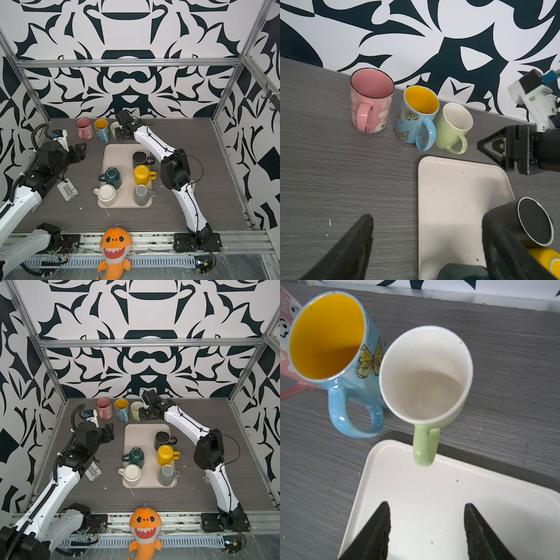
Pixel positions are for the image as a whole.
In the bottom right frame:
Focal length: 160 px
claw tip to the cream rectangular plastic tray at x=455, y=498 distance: 13.0 cm
